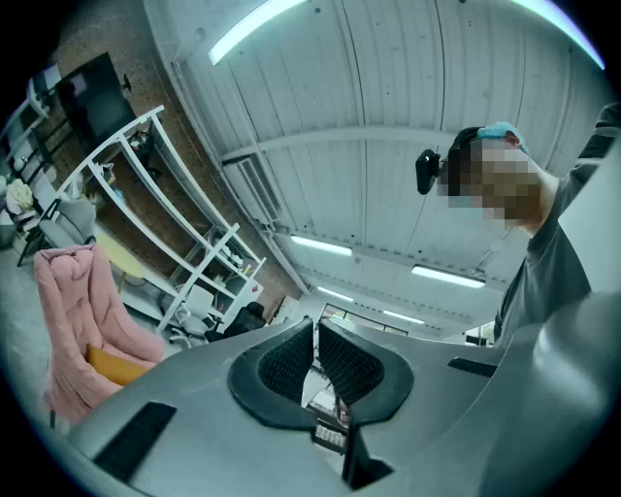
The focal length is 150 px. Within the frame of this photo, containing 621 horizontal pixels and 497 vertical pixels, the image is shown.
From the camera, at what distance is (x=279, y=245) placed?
4550mm

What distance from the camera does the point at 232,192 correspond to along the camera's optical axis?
262.0 centimetres

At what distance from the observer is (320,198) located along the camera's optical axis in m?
2.370

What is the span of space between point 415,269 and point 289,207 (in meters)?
2.559

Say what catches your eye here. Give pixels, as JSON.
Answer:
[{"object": "chair", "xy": [79, 320]}]

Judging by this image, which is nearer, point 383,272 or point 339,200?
point 339,200

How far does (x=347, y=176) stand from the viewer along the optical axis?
184.7cm

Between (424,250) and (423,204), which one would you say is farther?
(424,250)

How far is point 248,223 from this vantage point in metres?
3.338

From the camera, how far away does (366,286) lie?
4.183 metres

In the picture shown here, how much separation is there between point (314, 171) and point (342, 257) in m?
2.107

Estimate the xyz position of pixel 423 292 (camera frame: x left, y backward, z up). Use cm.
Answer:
(-259.0, -308.2, -106.6)

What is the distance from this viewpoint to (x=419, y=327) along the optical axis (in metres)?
4.885

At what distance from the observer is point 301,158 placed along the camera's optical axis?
6.283 feet

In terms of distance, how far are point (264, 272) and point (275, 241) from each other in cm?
99.9

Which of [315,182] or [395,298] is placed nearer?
[315,182]

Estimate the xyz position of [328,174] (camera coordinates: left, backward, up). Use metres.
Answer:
(-0.151, -1.946, 1.065)

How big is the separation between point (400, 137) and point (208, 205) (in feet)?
8.308
